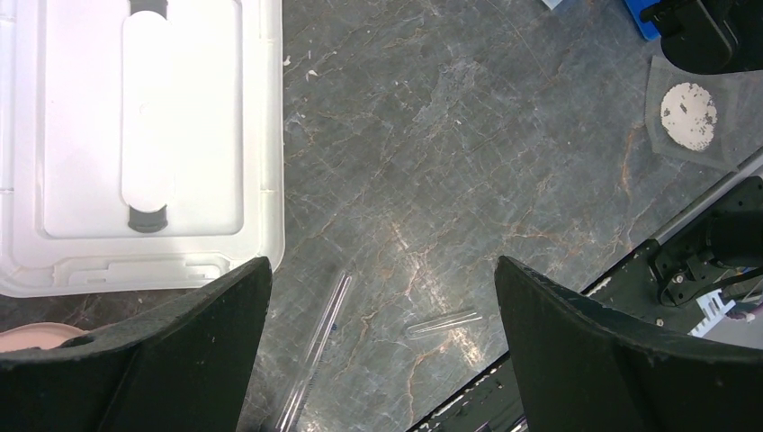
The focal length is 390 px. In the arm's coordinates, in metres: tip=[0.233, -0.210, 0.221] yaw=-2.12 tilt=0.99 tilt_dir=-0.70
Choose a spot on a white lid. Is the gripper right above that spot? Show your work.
White lid: pixel (170, 148)
Going straight down, the gripper lands at: (332, 259)
Gap right in the picture ~ -0.136 m
Gap up in the picture ~ 0.094 m
Picture right, in the arm's axes = (cos(yaw), sin(yaw)) = (cos(-2.12), sin(-2.12)) = (-0.522, -0.853)
Picture up, in the arm's axes = (-sin(yaw), cos(yaw)) = (0.853, -0.522)
Move = gap right * picture right + gap up * picture up = -0.136 * (-0.522, -0.853) + 0.094 * (0.853, -0.522) = (0.151, 0.067) m
New position = tip + move = (0.233, -0.210) + (0.151, 0.067) = (0.384, -0.143) m
Distance to move = sqrt(0.151**2 + 0.067**2) = 0.165 m
Lined up (within 0.02 m)? 0.165 >= 0.02, so no
